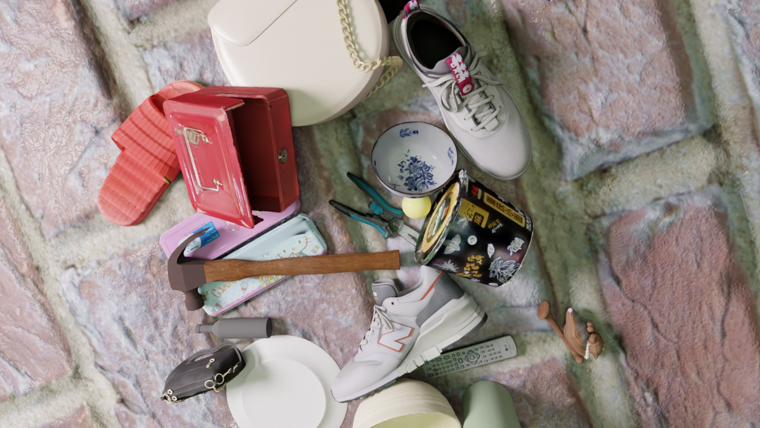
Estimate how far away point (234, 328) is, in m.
0.790
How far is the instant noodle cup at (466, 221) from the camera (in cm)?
70.0
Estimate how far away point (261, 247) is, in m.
0.770
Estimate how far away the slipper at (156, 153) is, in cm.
76.7
